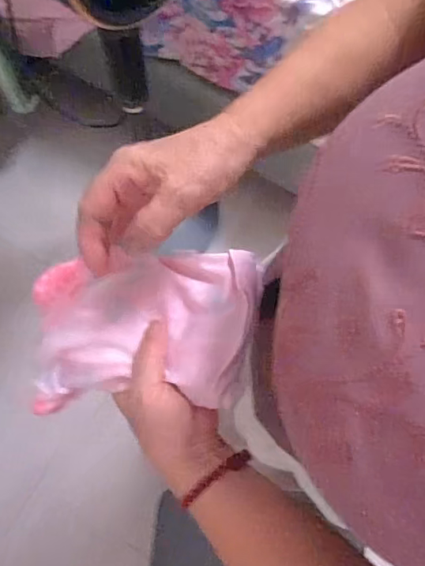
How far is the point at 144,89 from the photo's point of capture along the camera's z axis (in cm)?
108.6

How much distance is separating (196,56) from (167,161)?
788 millimetres

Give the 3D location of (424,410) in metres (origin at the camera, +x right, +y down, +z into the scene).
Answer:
(0.080, 0.048, 0.188)

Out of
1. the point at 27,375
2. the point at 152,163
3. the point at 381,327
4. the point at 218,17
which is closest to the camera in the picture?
the point at 381,327

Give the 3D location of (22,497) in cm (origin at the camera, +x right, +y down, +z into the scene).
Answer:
(-43.8, 49.5, 115.8)

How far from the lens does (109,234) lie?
34.0 centimetres

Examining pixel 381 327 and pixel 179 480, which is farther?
pixel 179 480

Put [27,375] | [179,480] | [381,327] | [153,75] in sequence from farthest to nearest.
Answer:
[27,375] → [153,75] → [179,480] → [381,327]

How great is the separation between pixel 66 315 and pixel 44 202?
990mm

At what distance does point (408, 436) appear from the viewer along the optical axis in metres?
0.191

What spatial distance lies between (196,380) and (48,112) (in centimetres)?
100.0

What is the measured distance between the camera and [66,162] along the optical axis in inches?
49.98

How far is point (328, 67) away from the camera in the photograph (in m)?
0.335

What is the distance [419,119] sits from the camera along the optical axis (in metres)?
0.228

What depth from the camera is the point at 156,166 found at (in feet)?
1.024

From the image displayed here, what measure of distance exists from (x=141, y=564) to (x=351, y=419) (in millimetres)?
1078

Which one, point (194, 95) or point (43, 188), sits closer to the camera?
point (194, 95)

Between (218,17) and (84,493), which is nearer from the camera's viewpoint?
(218,17)

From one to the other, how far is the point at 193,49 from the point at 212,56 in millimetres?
46

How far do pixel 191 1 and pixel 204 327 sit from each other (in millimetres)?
775

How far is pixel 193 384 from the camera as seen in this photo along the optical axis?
1.187ft

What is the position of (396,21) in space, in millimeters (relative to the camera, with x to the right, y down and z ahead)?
(121, -171, 330)

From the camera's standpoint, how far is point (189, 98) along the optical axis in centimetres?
110.2
